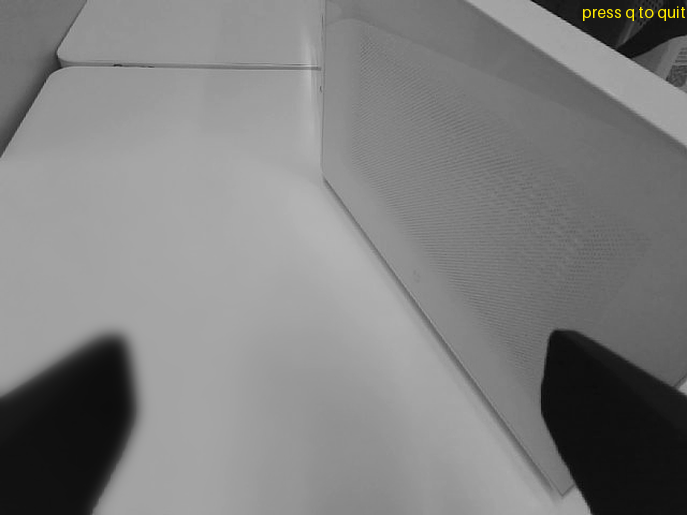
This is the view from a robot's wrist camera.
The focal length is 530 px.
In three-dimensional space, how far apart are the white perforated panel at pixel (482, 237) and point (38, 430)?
The white perforated panel at pixel (482, 237) and point (38, 430) sit about 0.255 metres from each other.
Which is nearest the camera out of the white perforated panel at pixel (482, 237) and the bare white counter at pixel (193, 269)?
From the camera's viewpoint, the closer of the white perforated panel at pixel (482, 237) and the bare white counter at pixel (193, 269) is the white perforated panel.
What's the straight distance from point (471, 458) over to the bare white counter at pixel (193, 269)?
Straight-line distance, point (471, 458) to the bare white counter at pixel (193, 269): 0.253 metres.
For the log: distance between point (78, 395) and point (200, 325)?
Going straight from point (78, 395) to point (200, 325) covers 0.312 metres.
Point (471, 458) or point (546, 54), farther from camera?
Of point (471, 458) and point (546, 54), the more remote from the camera is point (471, 458).
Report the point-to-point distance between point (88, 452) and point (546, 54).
The 3D distance between point (88, 452) and point (546, 54) comes to 0.213 metres.
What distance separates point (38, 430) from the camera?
Point (38, 430) appears at a camera distance of 0.085 metres.
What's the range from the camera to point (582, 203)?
The camera's distance to point (582, 203) comes out to 0.230 metres.
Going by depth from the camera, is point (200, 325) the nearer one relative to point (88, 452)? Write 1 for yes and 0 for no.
0
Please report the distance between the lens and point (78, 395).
Along the camera's viewing axis, point (78, 395) is 0.097 metres out.
